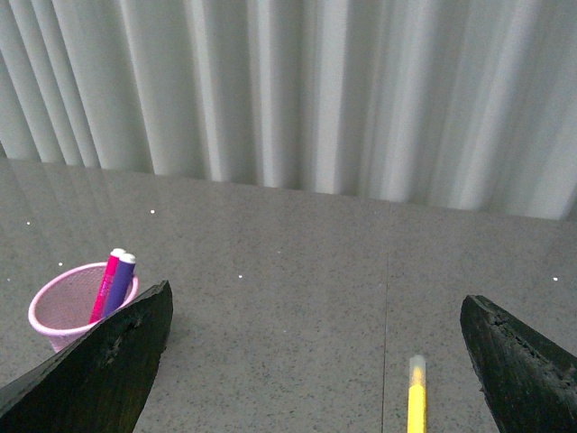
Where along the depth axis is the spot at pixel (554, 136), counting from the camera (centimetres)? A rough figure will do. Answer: 57 cm.
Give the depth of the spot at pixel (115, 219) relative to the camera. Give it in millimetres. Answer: 622 mm.
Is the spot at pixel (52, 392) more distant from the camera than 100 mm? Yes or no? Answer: No.
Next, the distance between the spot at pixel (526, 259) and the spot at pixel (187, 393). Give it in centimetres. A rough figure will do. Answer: 49 cm.
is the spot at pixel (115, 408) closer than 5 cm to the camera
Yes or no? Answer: No.
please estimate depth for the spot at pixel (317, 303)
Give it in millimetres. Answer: 441 mm.
